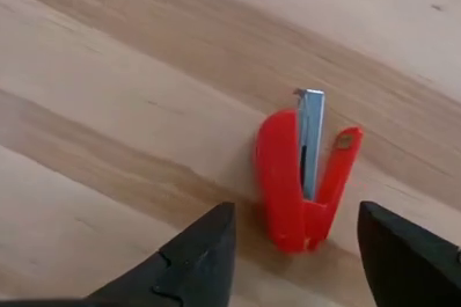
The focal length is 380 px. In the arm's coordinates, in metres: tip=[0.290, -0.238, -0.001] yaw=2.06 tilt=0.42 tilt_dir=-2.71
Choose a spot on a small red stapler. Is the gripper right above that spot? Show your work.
Small red stapler: pixel (302, 184)
Spot straight below the gripper: (301, 216)
Error right in the image ≈ -0.001 m
Error up in the image ≈ 0.009 m
Image right, in the arm's axes = (cos(yaw), sin(yaw)) = (cos(2.06), sin(2.06)) = (-0.470, 0.883)
Image up, in the arm's axes = (-sin(yaw), cos(yaw)) = (-0.883, -0.470)
Move = error right * image right + error up * image up = -0.001 * (-0.470, 0.883) + 0.009 * (-0.883, -0.470) = (-0.007, -0.005) m
Target = tip + move = (0.290, -0.238) + (-0.007, -0.005) = (0.283, -0.243) m
Length of the move = sqrt((-0.007)^2 + (-0.005)^2) = 0.009 m
Lined up (within 0.02 m)? 0.009 < 0.02, so yes
